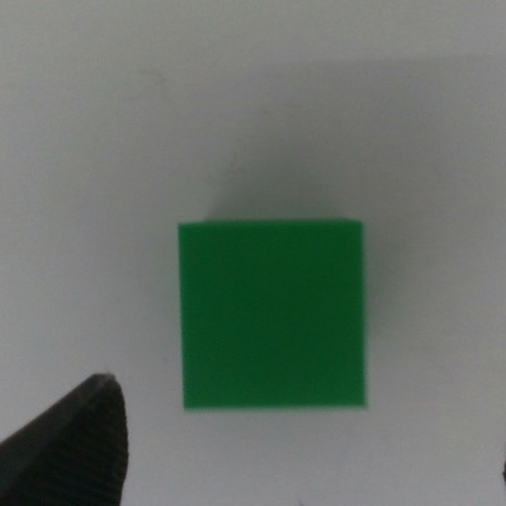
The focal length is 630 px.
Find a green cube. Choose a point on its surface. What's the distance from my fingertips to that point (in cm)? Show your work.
Where the fingertips would meet: at (312, 427), depth ≈ 11.9 cm
Green cube: at (271, 273), depth ≈ 17.4 cm
Forward = object depth − fingertip depth = 17.4 − 11.9 = 5.5 cm
Right of the fingertips ≈ -0.8 cm
Down from the fingertips ≈ -2.7 cm
Distance = √(forward² + right² + down²) = √(5.5² + (-0.8)² + (-2.7)²) = 6.2 cm
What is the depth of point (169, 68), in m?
0.218
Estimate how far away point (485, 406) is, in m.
0.221
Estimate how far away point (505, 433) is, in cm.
22.2
